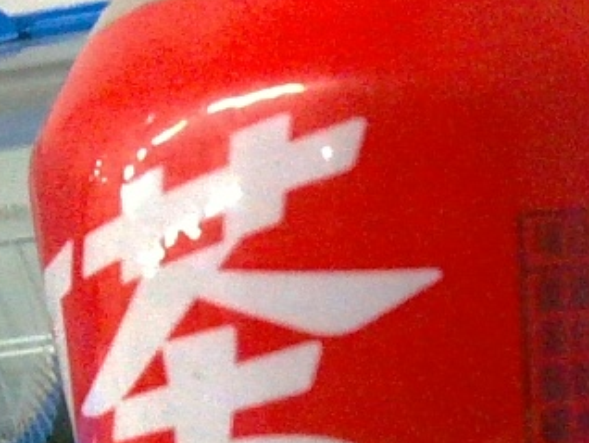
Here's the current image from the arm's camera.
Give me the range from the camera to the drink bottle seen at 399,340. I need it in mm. 56 mm.
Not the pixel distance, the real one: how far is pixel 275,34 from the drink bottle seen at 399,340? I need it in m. 0.026 m.
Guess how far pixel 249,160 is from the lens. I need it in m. 0.057 m.
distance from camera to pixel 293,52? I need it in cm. 5.8 cm.
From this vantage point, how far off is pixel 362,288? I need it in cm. 5.6 cm.
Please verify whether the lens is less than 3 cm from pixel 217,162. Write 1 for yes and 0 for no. 0
